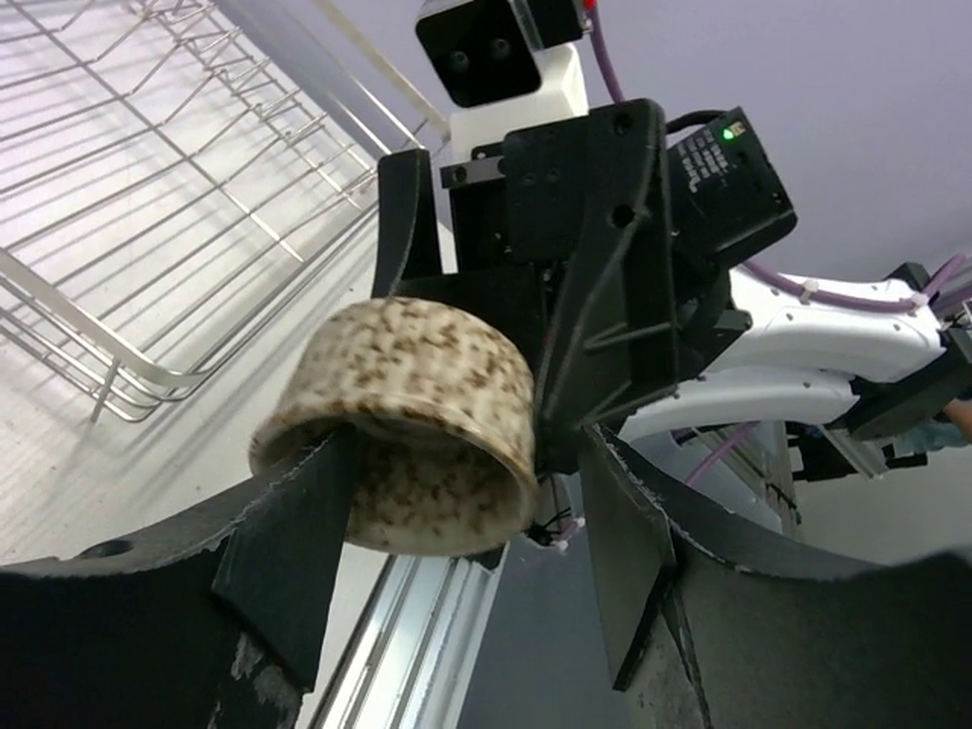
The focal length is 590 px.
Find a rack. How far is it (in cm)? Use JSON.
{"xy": [179, 189], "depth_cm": 46.0}
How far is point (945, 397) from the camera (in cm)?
41.7
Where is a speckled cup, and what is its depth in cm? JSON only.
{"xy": [433, 386], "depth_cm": 12.9}
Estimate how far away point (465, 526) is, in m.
0.173
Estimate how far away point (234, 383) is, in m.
0.417
